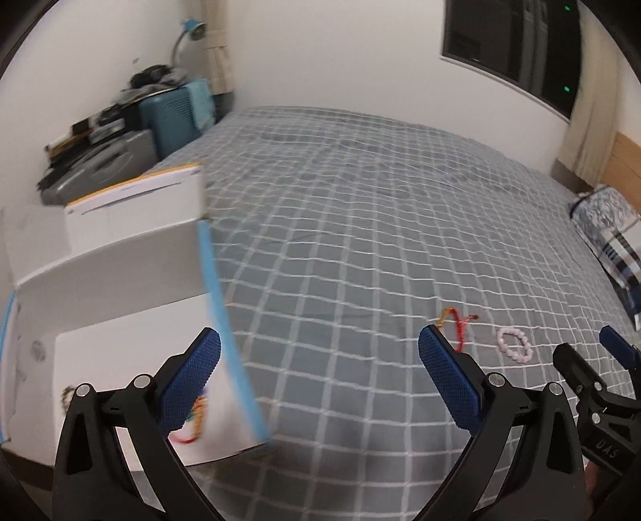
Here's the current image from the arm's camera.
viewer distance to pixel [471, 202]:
61.1 cm
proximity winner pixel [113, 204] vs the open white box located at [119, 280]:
the open white box located at [119, 280]
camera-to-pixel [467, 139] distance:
86.8 cm
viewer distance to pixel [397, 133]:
86.2 cm
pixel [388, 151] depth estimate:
78.1 cm
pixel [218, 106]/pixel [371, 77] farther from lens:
pixel [218, 106]
